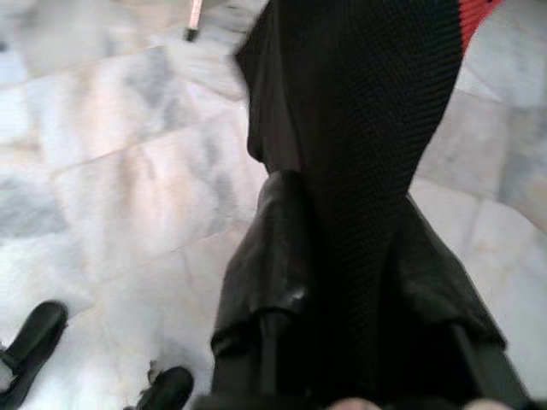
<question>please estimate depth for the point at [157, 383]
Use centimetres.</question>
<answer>Its depth is about 61.5 cm.</answer>
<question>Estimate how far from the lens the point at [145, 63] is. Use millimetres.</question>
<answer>896 mm from the camera.</answer>
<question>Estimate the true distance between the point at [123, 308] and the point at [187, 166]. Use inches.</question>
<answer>It's about 13.3 in.</answer>
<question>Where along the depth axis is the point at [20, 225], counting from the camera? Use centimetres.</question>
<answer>It's roughly 72.5 cm from the lens.</answer>
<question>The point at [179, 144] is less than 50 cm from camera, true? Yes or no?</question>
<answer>no</answer>
